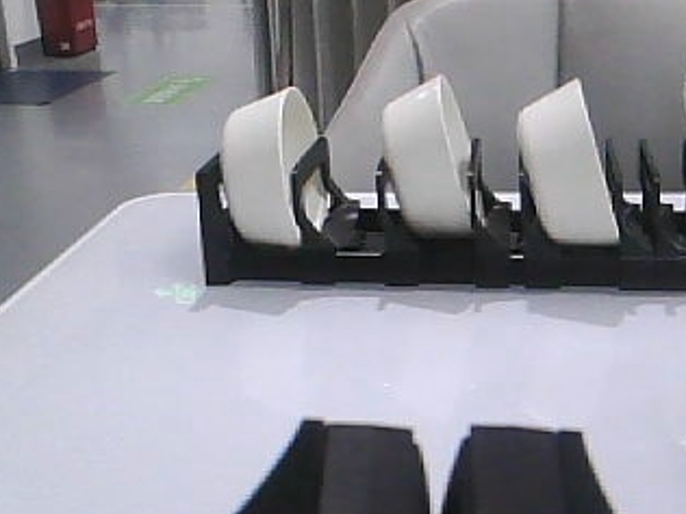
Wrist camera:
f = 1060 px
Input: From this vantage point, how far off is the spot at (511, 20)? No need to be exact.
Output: approximately 1.03 m
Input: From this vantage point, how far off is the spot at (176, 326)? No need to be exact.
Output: approximately 0.67 m
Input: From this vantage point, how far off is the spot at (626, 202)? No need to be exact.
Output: approximately 0.79 m
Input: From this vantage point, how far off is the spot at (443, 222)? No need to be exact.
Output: approximately 0.71 m
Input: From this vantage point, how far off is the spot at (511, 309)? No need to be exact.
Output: approximately 0.67 m
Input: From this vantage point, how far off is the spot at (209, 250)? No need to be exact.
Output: approximately 0.73 m
